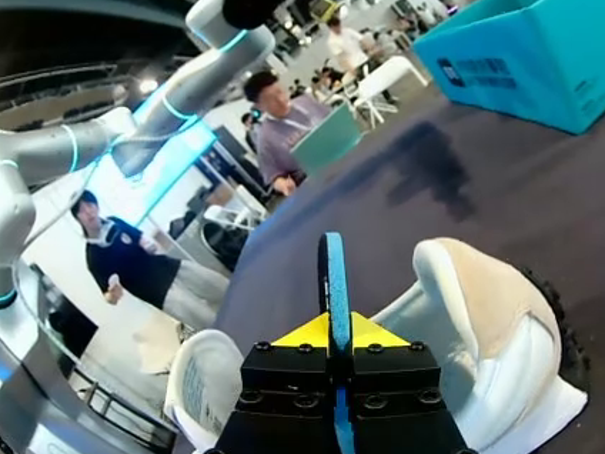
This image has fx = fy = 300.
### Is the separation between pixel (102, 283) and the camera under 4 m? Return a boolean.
True

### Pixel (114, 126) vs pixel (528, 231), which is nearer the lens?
Pixel (528, 231).

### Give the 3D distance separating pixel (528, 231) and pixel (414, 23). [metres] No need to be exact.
Around 7.6 m.

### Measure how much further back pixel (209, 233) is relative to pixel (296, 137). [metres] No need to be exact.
Around 1.9 m.

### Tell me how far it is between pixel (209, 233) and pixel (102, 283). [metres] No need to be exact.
Around 1.9 m.

